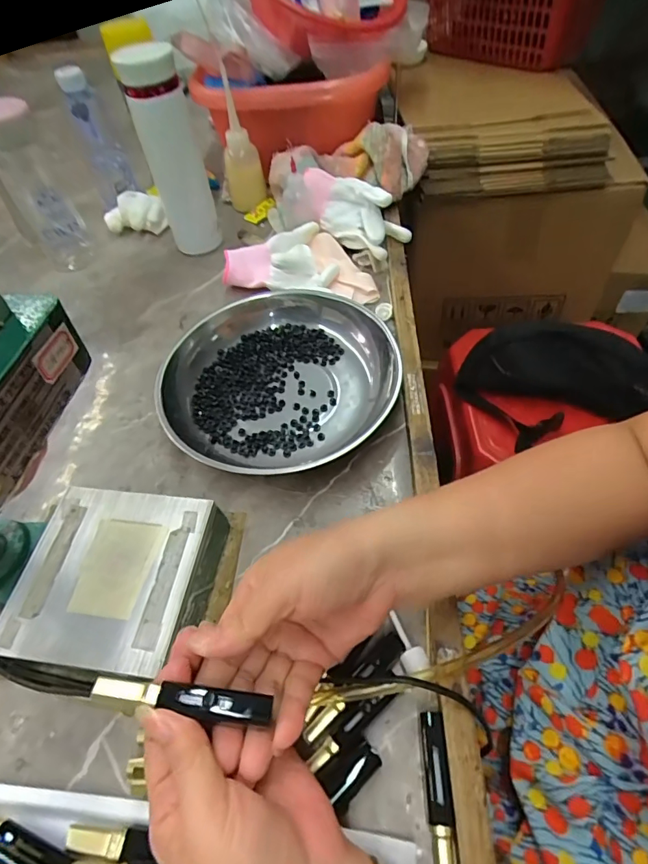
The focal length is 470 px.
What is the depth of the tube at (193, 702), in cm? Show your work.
Opposite edges: (90, 690), (273, 715)
True size ≈ 8.6 cm
Size in the image = √((273 - 90)² + (715 - 690)²) = 185 px
Distance from the camera = focal length × true size / size in the image = 470 × 8.6 / 185 = 21.8 cm
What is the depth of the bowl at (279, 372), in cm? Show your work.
Opposite edges: (154, 387), (402, 385)
True size ≈ 24.0 cm
Size in the image = √((402 - 154)² + (387 - 385)²) = 248 px
Distance from the camera = focal length × true size / size in the image = 470 × 24.0 / 248 = 45.5 cm
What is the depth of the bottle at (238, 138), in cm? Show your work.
Opposite edges: (220, 60), (254, 209)
True size ≈ 20.8 cm
Size in the image = √((254 - 220)² + (209 - 60)²) = 153 px
Distance from the camera = focal length × true size / size in the image = 470 × 20.8 / 153 = 63.9 cm
